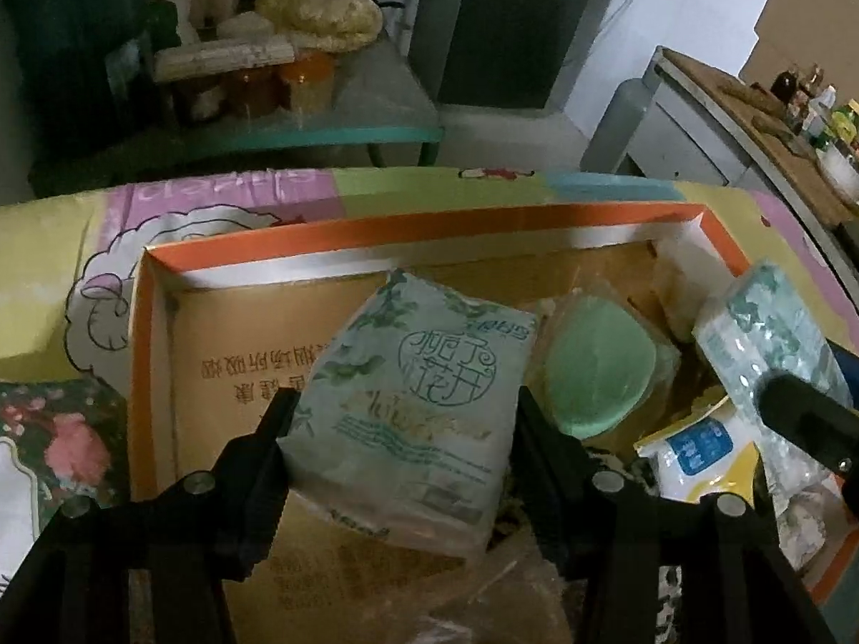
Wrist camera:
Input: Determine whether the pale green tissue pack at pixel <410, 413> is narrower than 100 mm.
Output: Yes.
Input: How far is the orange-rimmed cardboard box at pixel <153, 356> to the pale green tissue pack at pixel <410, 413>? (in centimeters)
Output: Roughly 9.1 cm.
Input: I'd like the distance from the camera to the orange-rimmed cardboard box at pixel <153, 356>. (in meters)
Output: Roughly 0.129 m.
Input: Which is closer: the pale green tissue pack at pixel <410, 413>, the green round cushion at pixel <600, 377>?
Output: The pale green tissue pack.
